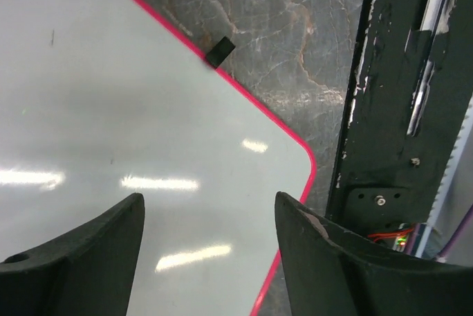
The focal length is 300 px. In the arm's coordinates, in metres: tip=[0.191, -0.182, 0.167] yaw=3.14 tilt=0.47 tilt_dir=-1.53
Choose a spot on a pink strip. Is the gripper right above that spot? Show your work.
Pink strip: at (161, 20)
Where the gripper would land: (211, 134)
Offset right in the picture ≈ -0.039 m
Offset up in the picture ≈ 0.085 m
Picture right, in the arm's axes = (cos(yaw), sin(yaw)) = (cos(3.14), sin(3.14)) = (-1.000, 0.002)
Picture up, in the arm's axes = (-sin(yaw), cos(yaw)) = (-0.002, -1.000)
Move = offset right × picture right + offset up × picture up = -0.039 × (-1.000, 0.002) + 0.085 × (-0.002, -1.000) = (0.039, -0.085) m
Target = tip + move = (0.191, -0.182) + (0.039, -0.085) = (0.230, -0.267) m
Distance to move = √(0.039² + (-0.085)²) = 0.094 m
Lined up (within 0.02 m)? 0.094 ≥ 0.02, so no
